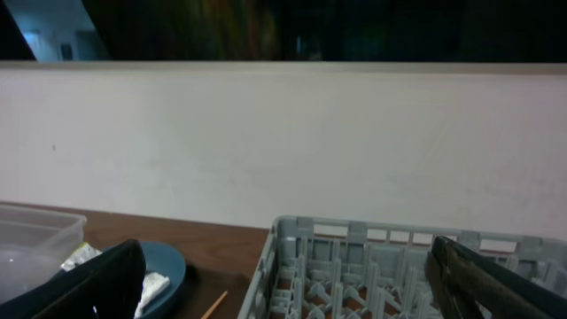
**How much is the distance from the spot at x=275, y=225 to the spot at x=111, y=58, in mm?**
My estimate is 537mm.

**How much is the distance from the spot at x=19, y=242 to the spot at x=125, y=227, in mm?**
My estimate is 187mm.

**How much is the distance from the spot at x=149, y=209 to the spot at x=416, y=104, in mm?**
My estimate is 664mm.

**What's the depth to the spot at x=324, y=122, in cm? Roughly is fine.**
Maybe 60cm.

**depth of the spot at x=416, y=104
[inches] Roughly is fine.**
22in, roughly.

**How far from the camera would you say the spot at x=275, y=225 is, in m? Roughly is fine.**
Roughly 0.51m from the viewpoint.

